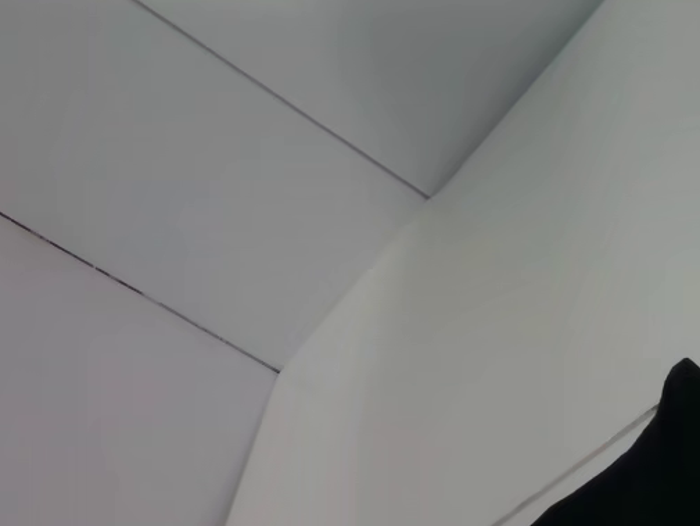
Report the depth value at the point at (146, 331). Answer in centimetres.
116.3 centimetres
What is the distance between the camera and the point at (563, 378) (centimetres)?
52.6 centimetres
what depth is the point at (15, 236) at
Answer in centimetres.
112.3 centimetres
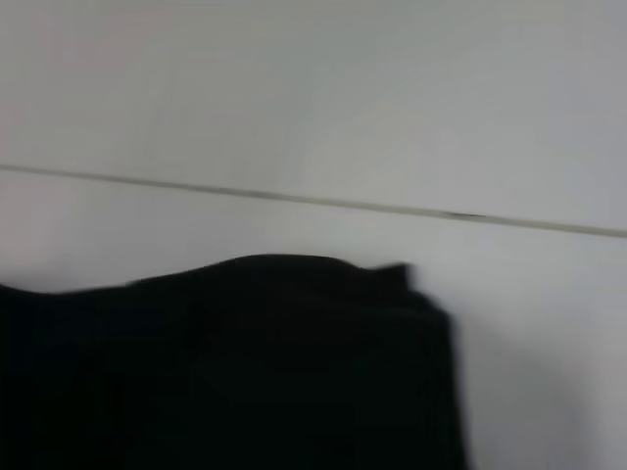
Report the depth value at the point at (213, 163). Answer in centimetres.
35.0 centimetres
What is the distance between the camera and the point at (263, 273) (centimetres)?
29.9 centimetres
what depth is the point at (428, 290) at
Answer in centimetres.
28.7 centimetres
